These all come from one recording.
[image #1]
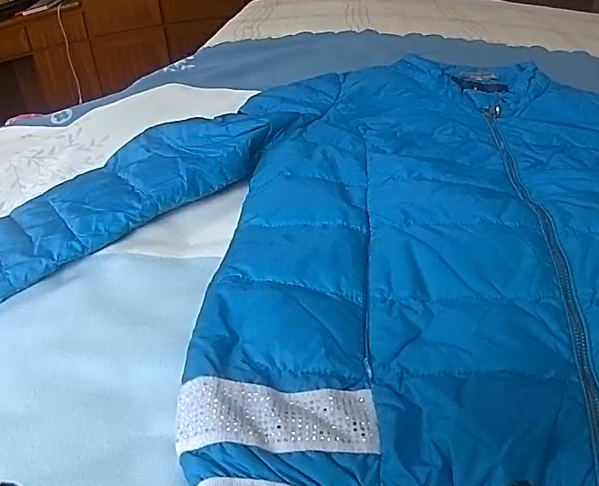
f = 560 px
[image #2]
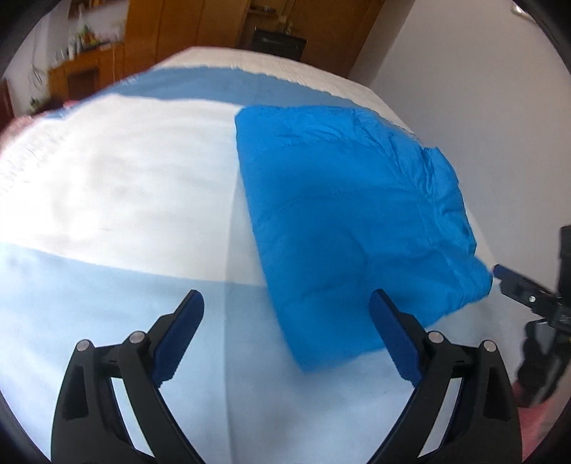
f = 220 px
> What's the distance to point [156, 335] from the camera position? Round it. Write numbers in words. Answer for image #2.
Three inches
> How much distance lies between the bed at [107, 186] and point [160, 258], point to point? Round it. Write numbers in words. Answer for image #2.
Five inches
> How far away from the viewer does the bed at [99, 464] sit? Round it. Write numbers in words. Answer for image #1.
Ten inches
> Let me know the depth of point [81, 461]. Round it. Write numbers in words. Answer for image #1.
Ten inches
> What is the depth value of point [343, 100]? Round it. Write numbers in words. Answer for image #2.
Twenty-four inches
